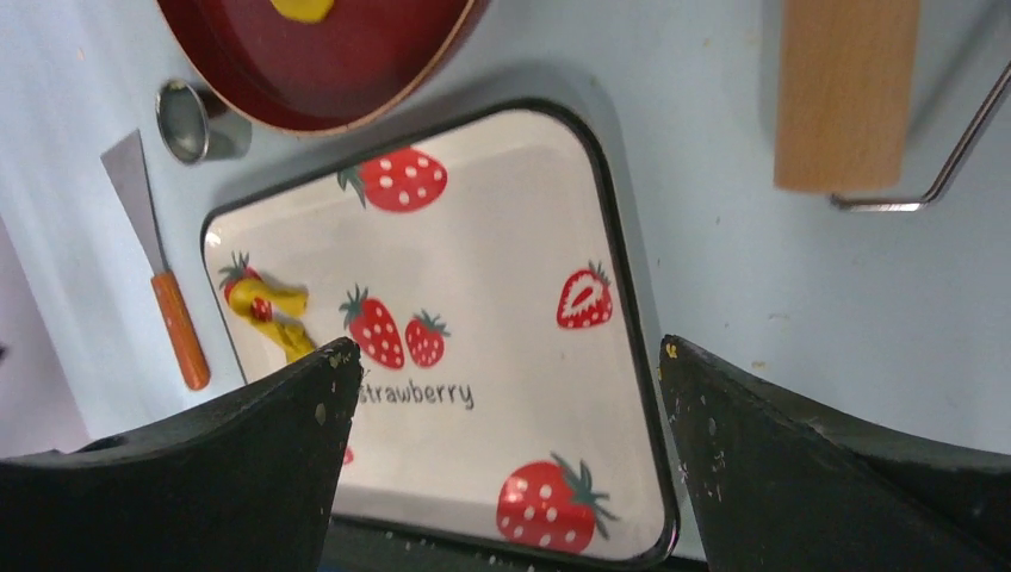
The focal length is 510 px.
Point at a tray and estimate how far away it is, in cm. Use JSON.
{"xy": [507, 422], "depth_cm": 32.3}
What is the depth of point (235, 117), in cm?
36.0
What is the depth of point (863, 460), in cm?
6.6
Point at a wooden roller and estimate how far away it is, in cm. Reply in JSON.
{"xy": [848, 54], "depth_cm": 16.3}
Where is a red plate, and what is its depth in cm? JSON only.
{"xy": [310, 78], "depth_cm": 32.6}
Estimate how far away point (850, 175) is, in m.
0.171
